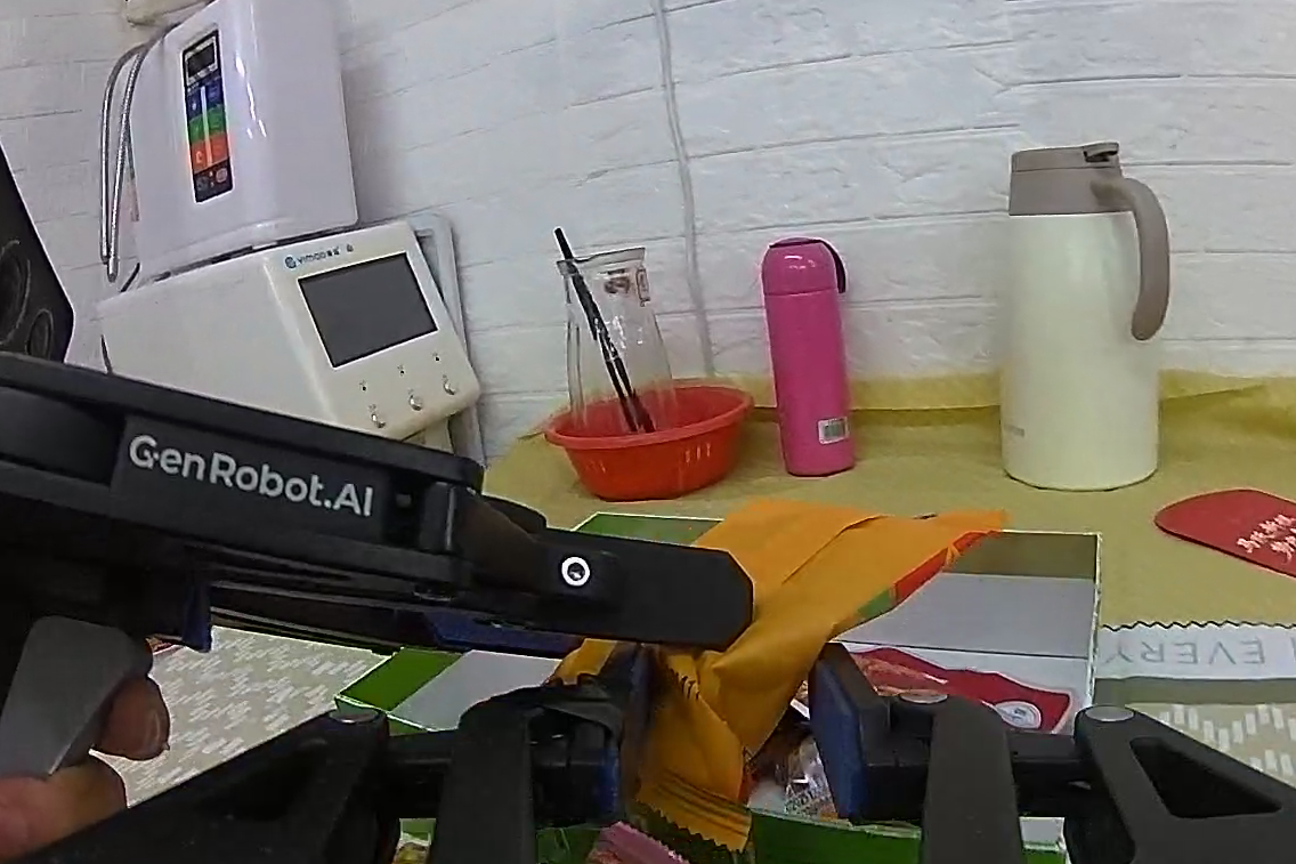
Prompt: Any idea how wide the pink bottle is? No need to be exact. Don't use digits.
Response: Six centimetres.

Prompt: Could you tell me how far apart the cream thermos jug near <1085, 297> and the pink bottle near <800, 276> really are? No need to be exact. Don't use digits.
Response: Twenty-three centimetres.

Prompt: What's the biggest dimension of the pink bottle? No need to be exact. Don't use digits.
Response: Twenty centimetres.

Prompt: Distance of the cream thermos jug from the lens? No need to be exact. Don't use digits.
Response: Fifty-eight centimetres.

